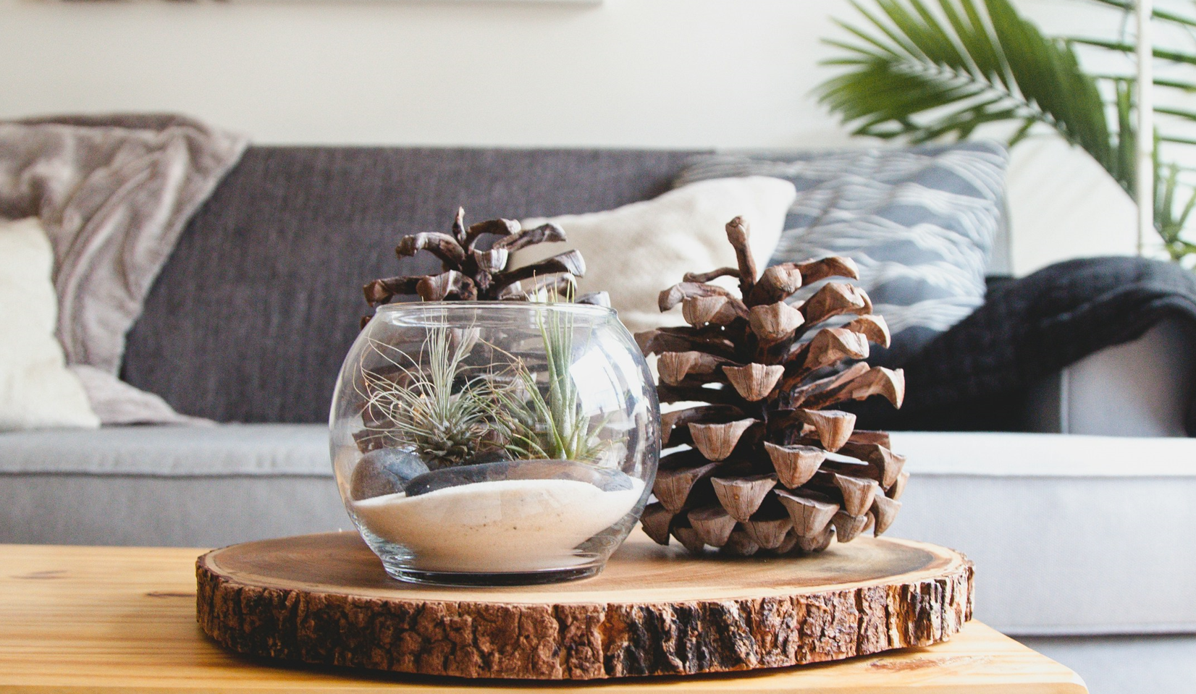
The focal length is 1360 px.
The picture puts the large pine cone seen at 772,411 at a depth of 0.76 m.
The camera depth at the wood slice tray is 0.58 m.
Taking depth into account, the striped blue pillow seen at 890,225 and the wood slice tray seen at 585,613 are 1.00 m apart.
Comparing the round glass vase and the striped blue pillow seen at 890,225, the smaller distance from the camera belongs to the round glass vase.
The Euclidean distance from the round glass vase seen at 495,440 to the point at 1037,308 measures 0.77 m.
